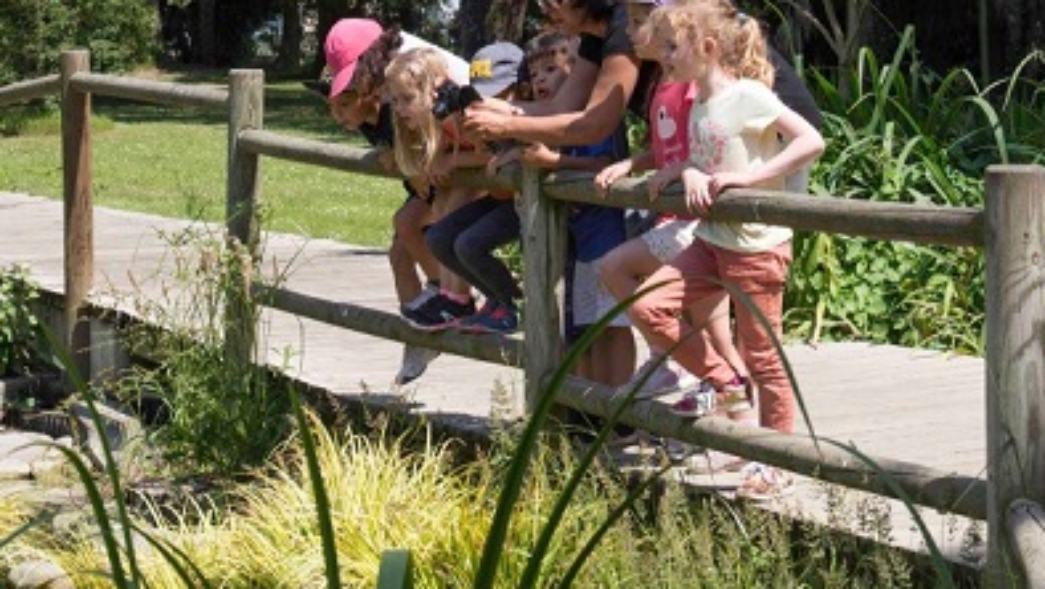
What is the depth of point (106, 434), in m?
9.352
